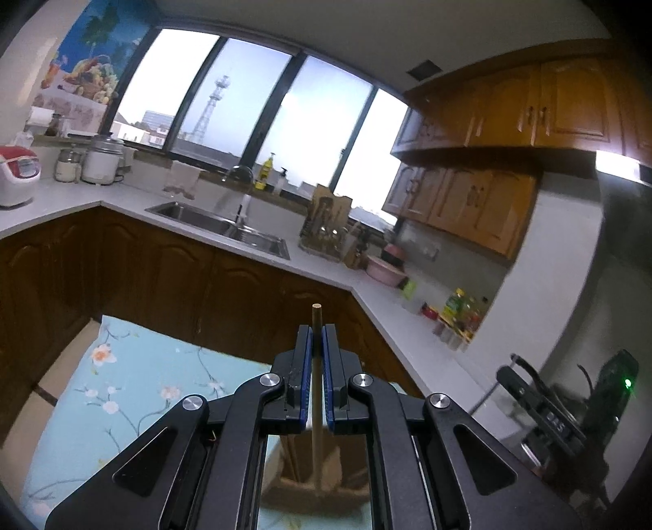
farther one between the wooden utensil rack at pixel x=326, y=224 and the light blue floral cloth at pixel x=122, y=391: wooden utensil rack
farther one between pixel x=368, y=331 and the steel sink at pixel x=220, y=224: steel sink at pixel x=220, y=224
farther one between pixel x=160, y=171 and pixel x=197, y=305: pixel x=160, y=171
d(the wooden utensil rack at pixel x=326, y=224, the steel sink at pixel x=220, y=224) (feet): 2.1
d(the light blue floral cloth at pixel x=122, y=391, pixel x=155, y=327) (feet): 3.5
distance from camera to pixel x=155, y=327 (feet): 3.9
